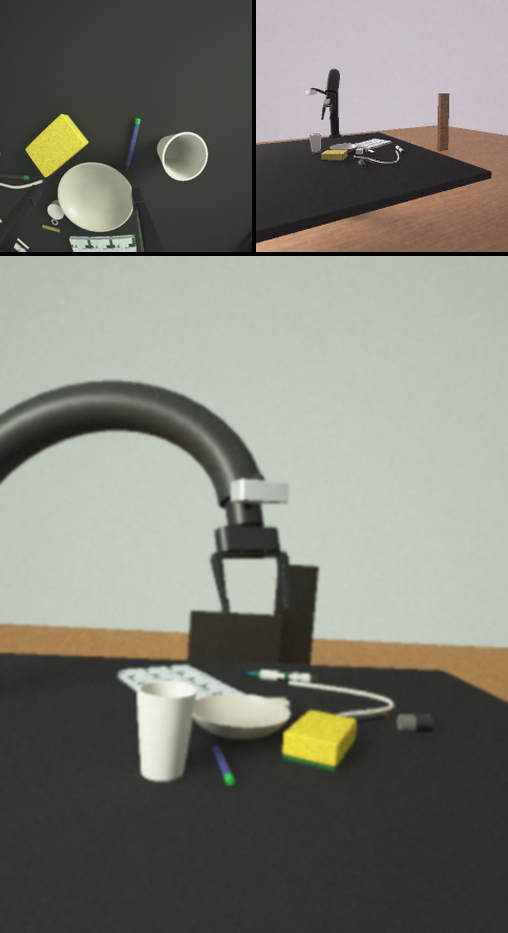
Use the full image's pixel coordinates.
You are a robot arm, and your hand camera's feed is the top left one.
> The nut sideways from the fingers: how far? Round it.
That's 5 inches left.
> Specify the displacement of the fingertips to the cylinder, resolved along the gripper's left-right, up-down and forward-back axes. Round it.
To get to the cylinder: 4 inches left, 7 inches down and 5 inches forward.
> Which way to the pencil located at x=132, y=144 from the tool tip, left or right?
Easy: right.
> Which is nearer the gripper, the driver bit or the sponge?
the sponge
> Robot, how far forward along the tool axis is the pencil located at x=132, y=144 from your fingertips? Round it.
7 inches or so.
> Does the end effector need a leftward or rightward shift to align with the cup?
Right, I think.
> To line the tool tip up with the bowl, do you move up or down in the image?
Go down to aim at the bowl.
